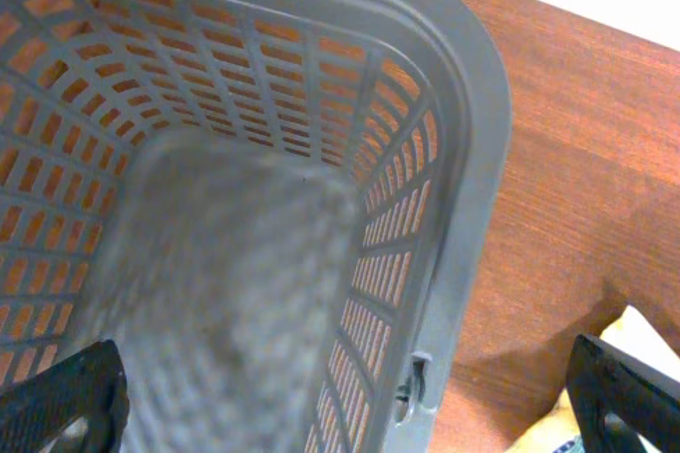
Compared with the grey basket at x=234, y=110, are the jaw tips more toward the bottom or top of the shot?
The jaw tips are nearer the bottom of the shot than the grey basket at x=234, y=110.
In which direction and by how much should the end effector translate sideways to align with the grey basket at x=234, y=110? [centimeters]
It's 9.2 centimeters to the left.
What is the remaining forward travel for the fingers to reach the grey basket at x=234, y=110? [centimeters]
About 28.7 centimeters.
